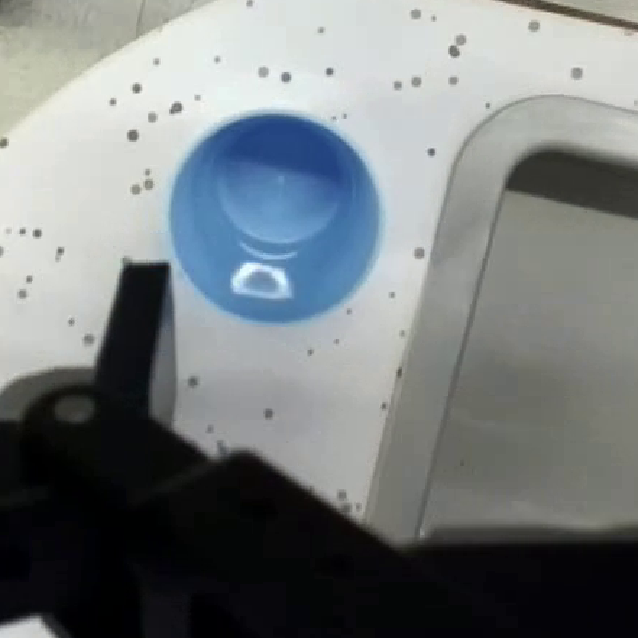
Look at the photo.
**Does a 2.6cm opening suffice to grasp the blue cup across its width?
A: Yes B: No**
B

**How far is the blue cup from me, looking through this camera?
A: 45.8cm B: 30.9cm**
B

